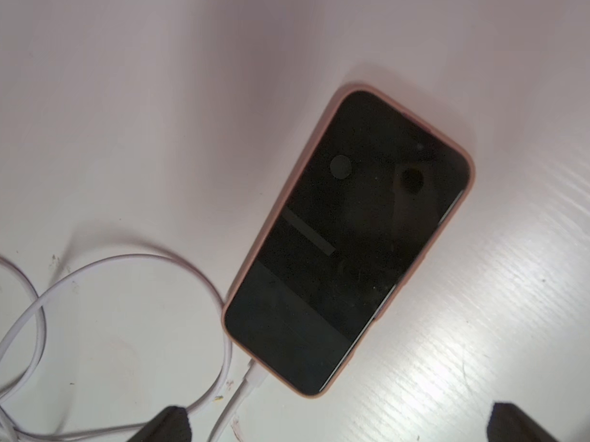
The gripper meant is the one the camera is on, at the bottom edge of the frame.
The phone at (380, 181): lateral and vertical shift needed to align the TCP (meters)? right: 0.021 m, up: 0.042 m
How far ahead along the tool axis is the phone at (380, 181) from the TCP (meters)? around 0.093 m
